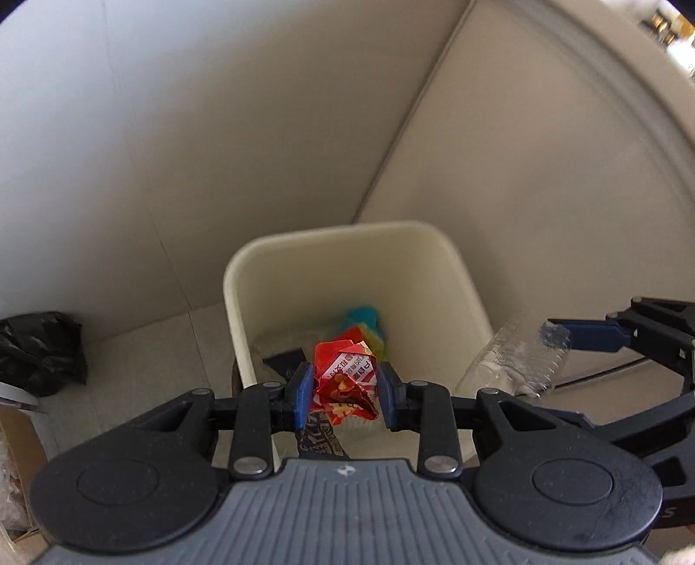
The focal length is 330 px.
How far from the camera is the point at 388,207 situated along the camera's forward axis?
18.01 inches

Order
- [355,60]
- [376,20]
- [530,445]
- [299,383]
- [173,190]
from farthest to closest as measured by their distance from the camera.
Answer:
[173,190] > [355,60] > [376,20] > [299,383] > [530,445]

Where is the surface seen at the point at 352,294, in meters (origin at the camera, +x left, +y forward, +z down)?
(-0.008, 0.353, 0.003)

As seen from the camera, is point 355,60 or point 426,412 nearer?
point 426,412

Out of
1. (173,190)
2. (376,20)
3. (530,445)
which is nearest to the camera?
(530,445)

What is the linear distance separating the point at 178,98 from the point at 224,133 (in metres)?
0.067

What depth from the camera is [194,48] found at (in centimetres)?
17.5

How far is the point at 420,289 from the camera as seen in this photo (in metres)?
0.318

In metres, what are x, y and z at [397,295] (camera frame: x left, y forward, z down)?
(-0.056, 0.346, 0.004)

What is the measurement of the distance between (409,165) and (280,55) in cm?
22.5

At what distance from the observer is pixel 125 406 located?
0.496 meters

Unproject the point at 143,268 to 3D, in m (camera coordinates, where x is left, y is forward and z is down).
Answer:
(0.293, 0.399, -0.033)

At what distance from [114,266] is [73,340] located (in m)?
0.197

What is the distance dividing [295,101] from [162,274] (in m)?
0.326

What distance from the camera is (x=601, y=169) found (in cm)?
17.5

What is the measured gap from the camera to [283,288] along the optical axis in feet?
0.949

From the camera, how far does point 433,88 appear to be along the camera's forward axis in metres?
0.304

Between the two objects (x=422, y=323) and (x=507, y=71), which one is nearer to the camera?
(x=507, y=71)

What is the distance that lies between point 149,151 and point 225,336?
1.410 feet

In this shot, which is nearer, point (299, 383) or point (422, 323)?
point (299, 383)

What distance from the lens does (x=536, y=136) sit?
220mm

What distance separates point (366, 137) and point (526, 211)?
0.212m

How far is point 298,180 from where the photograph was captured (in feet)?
1.278
